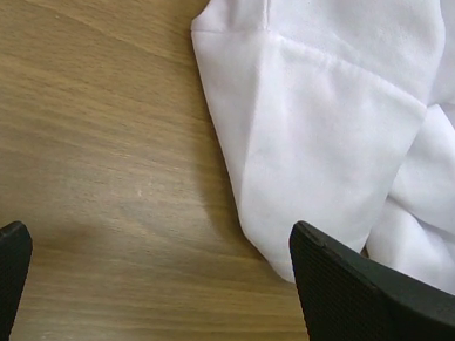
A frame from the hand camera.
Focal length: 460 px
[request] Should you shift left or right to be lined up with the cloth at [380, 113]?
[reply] Should be right.
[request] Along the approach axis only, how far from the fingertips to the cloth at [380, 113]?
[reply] 0.088 m from the fingertips.
